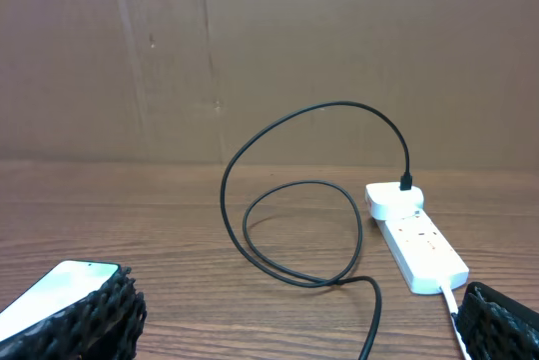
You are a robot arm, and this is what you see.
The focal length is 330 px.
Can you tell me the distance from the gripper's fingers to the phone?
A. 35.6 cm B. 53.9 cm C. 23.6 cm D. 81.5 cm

A

